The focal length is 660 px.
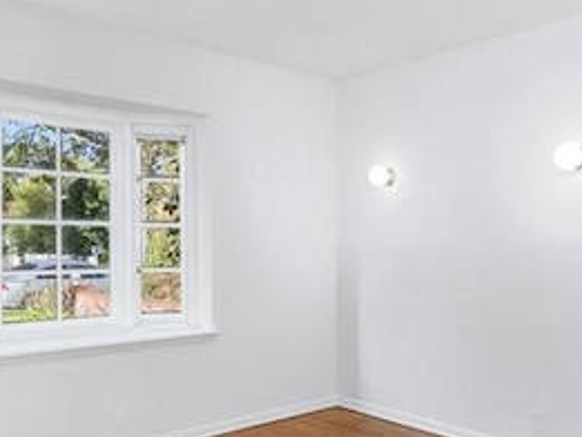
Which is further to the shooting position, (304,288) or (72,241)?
(304,288)

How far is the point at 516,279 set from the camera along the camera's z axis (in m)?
3.82

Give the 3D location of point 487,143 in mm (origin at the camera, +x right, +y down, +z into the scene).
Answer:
(1223, -458, 4017)

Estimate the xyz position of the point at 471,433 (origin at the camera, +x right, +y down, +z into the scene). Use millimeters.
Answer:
(1147, 1362, 4028)

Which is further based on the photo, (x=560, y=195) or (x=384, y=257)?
(x=384, y=257)

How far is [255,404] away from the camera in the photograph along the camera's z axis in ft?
14.9

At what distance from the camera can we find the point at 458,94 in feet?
13.8

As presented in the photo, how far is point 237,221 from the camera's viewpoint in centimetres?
450

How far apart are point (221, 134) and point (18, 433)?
7.11ft

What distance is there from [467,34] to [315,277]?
2031 mm

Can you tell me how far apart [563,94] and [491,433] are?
2060mm

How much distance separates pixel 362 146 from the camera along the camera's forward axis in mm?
4881

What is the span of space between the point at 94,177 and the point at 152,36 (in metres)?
0.93

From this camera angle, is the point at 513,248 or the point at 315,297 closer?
the point at 513,248

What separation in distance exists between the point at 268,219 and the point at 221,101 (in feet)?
2.86

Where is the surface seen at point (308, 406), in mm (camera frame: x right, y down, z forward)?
(143, 1404, 4817)

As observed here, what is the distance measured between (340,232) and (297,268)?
0.47m

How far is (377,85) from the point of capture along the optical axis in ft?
15.7

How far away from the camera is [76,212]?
160 inches

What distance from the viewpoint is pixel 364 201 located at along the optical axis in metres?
4.84

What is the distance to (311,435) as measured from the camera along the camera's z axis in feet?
13.9
